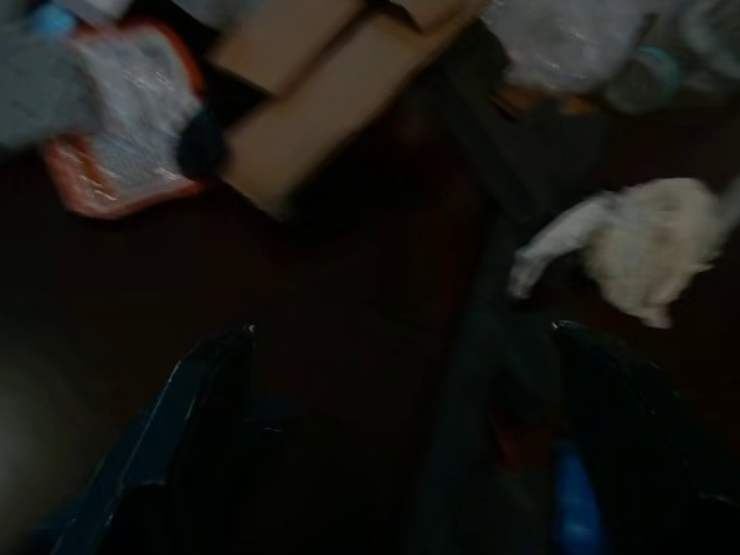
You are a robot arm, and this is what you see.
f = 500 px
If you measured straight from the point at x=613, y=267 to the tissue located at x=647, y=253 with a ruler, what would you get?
Roughly 14 mm
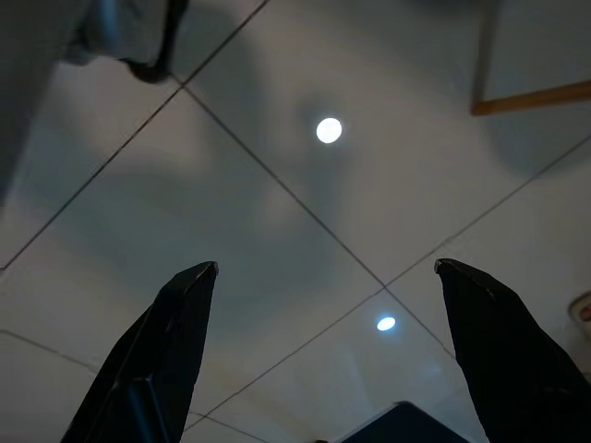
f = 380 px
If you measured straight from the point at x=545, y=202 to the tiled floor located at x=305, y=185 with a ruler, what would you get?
Roughly 553 mm
